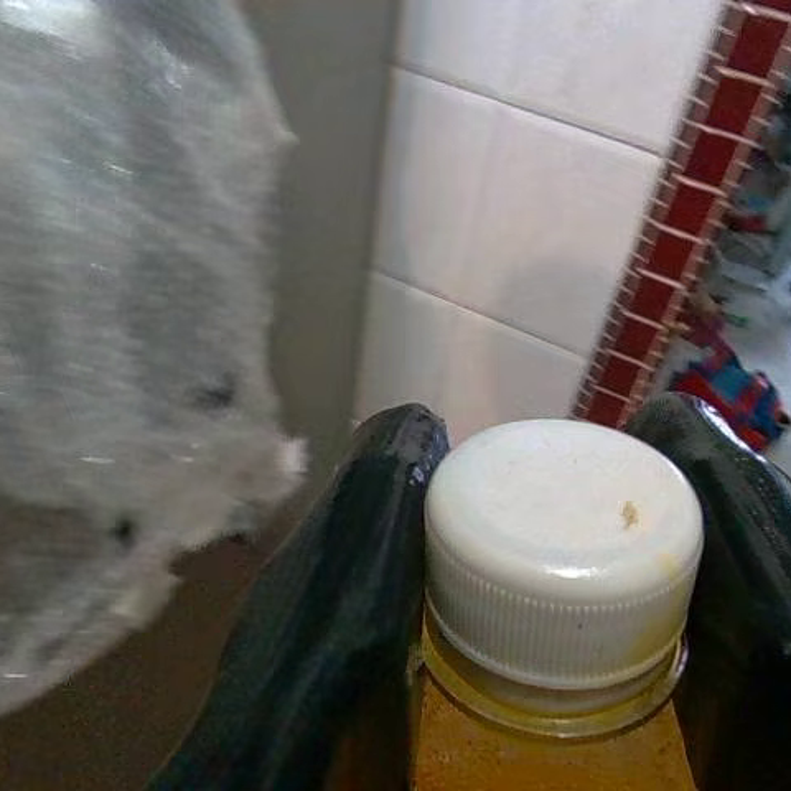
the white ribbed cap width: 1.0 in.
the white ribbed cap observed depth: 2.5 in.
